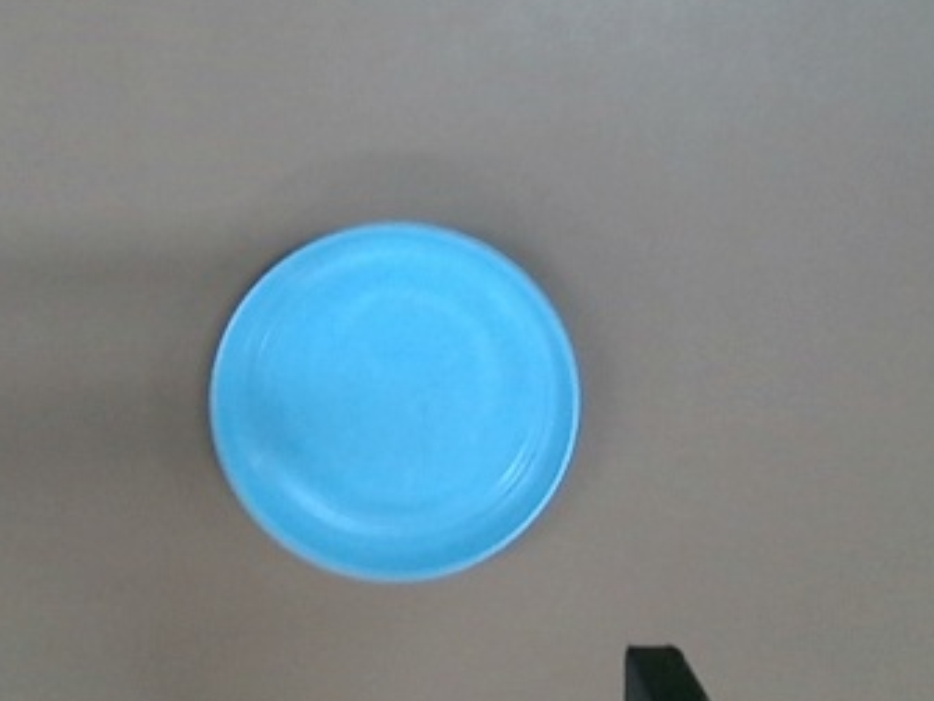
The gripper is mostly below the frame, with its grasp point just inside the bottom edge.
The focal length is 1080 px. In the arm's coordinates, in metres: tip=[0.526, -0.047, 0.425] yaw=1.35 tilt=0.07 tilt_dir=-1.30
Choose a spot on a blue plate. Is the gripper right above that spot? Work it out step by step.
Blue plate: at (393, 371)
Spot straight below the gripper: (399, 270)
Gap right in the picture ≈ -0.004 m
Gap up in the picture ≈ -0.057 m
Picture right, in the arm's axes = (cos(yaw), sin(yaw)) = (cos(1.35), sin(1.35)) = (0.219, 0.976)
Picture up, in the arm's axes = (-sin(yaw), cos(yaw)) = (-0.976, 0.219)
Move = gap right × picture right + gap up × picture up = -0.004 × (0.219, 0.976) + (-0.057) × (-0.976, 0.219) = (0.055, -0.016) m
Target = tip + move = (0.526, -0.047) + (0.055, -0.016) = (0.581, -0.063) m
Length of the move = √(0.055² + (-0.016)²) = 0.057 m
Lined up (within 0.02 m)? 0.057 ≥ 0.02, so no
